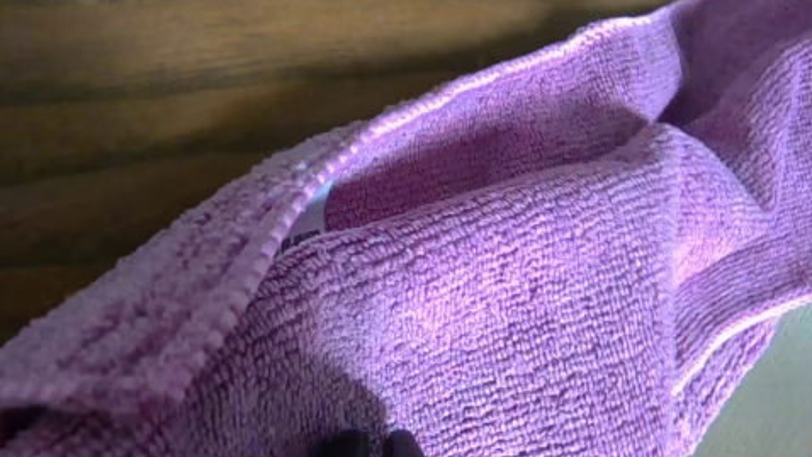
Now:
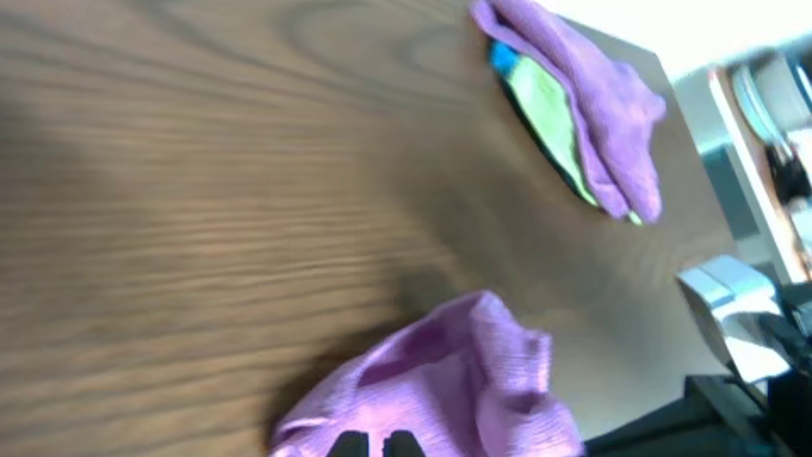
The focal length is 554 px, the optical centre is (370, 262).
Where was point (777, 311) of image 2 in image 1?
out of view
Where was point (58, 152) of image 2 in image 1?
out of view
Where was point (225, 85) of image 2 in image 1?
out of view
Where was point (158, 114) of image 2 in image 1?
out of view
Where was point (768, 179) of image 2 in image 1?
out of view
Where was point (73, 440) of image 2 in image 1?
out of view
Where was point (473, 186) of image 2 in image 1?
out of view
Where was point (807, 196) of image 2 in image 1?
out of view
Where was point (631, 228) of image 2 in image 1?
out of view
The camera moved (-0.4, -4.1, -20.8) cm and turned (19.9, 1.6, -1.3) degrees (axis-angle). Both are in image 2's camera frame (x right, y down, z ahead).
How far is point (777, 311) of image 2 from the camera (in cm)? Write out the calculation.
In image 1: out of view, so can't triangulate
Estimated depth ≈ 20.0 cm
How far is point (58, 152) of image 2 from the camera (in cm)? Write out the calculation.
In image 1: out of view, so can't triangulate
Estimated depth ≈ 24.1 cm
